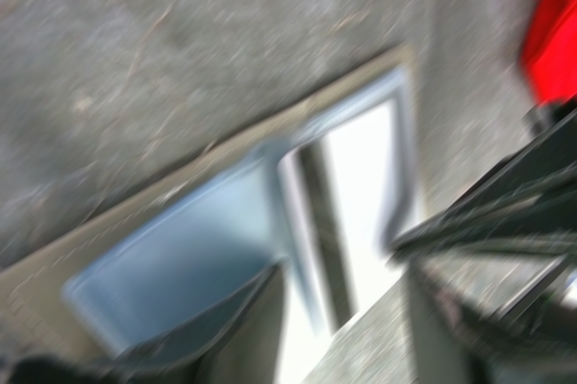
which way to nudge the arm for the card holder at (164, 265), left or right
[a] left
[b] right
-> a
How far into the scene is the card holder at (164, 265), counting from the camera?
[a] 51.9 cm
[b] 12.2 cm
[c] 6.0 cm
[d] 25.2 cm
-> b
